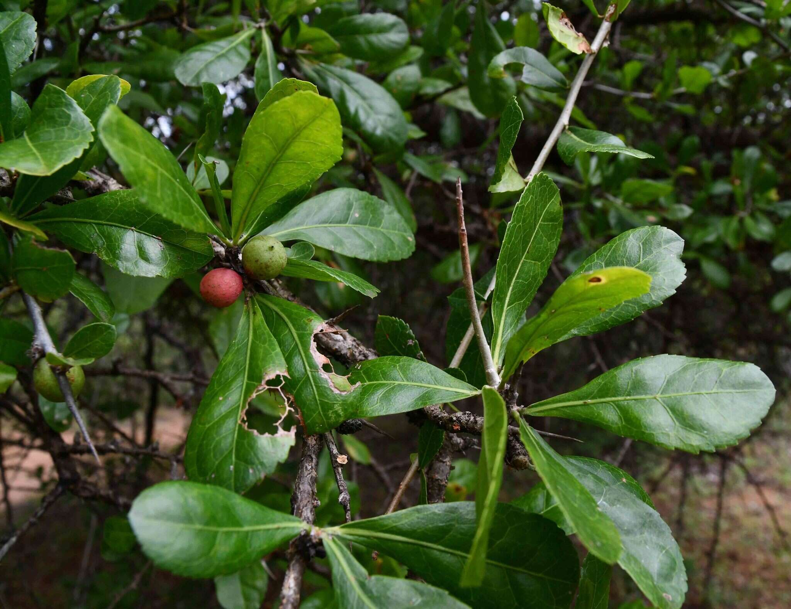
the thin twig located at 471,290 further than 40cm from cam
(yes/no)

No.

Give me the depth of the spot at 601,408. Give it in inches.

Approximately 6.7in.

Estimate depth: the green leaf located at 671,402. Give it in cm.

Approximately 16.4cm.

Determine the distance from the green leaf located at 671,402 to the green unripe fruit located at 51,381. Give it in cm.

Approximately 15.6cm.

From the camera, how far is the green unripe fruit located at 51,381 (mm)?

Approximately 185mm.

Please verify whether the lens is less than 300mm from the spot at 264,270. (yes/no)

Yes.

